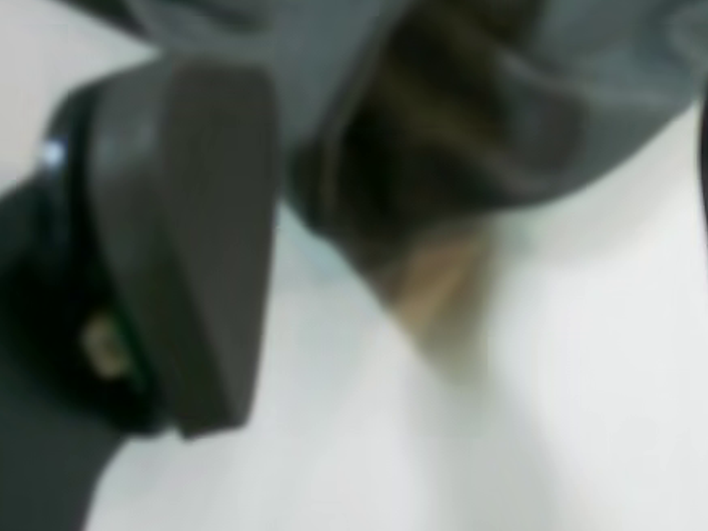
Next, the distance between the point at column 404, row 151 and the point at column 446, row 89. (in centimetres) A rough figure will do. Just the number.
1
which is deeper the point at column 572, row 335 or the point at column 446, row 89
point at column 572, row 335
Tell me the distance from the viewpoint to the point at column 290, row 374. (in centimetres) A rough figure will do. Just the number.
17
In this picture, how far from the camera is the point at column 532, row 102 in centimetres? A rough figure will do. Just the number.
13
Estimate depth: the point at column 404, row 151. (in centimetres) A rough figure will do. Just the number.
14
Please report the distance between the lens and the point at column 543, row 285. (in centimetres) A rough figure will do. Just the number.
16
